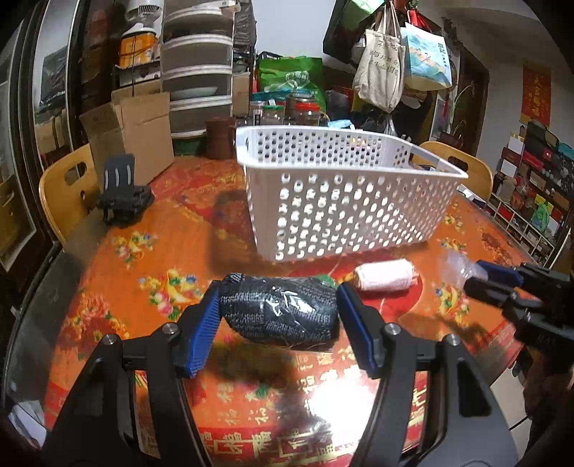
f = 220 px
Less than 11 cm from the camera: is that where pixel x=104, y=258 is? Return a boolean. False
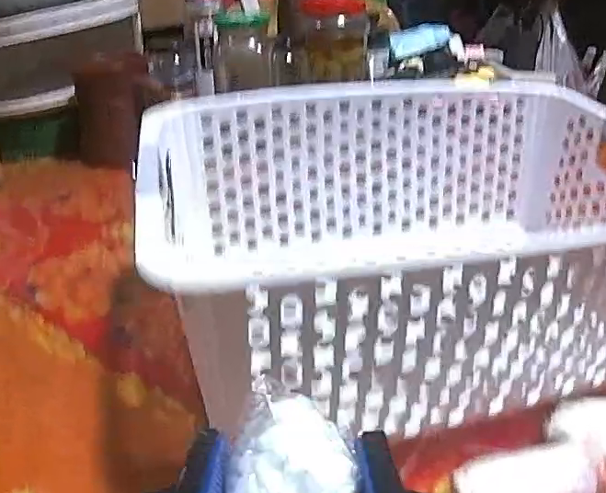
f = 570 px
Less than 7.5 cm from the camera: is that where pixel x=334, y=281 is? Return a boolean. False
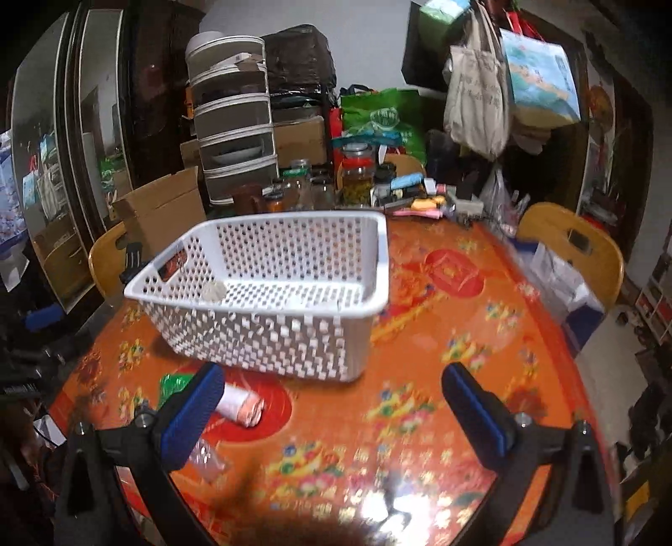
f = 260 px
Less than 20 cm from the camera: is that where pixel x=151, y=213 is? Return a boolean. False
